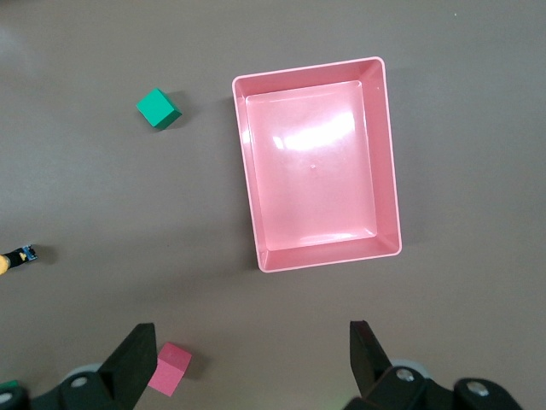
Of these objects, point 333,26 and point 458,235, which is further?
point 458,235

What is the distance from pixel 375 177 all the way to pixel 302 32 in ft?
0.979

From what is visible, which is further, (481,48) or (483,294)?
(483,294)

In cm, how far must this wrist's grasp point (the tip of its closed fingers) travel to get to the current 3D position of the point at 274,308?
52.6

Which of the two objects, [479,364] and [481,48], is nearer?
[481,48]

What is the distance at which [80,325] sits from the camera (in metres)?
0.677

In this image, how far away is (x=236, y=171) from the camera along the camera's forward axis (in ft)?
2.080

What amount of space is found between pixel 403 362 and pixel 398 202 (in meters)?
0.336

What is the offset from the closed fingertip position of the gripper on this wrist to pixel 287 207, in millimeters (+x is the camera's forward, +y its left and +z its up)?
(477, -34, 57)

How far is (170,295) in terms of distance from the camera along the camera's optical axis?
0.667 meters

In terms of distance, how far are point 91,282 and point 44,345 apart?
0.176 m

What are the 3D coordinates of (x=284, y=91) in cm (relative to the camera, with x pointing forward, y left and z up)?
(61.1, -1.7, 21.2)

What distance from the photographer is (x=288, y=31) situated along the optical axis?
0.601 metres

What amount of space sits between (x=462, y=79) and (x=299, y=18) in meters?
0.322

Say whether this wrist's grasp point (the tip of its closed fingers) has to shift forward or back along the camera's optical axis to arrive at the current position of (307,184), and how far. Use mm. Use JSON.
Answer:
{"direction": "forward", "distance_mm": 471}

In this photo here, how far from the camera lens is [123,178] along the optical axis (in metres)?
0.638

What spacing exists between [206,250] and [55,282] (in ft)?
1.040

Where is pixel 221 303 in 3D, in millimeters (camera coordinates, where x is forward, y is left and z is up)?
(668, 109, -197)

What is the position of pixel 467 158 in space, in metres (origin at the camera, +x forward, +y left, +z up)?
(0.626, -0.367, 0.092)

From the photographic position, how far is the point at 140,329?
5.41 inches

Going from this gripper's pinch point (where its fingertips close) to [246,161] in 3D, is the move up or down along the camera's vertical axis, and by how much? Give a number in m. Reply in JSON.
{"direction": "up", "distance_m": 0.136}

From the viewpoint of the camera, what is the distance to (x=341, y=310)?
667mm

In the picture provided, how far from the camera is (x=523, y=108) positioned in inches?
24.15

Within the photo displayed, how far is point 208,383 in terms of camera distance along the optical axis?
27.20 inches

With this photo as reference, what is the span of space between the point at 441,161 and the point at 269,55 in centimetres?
38.1
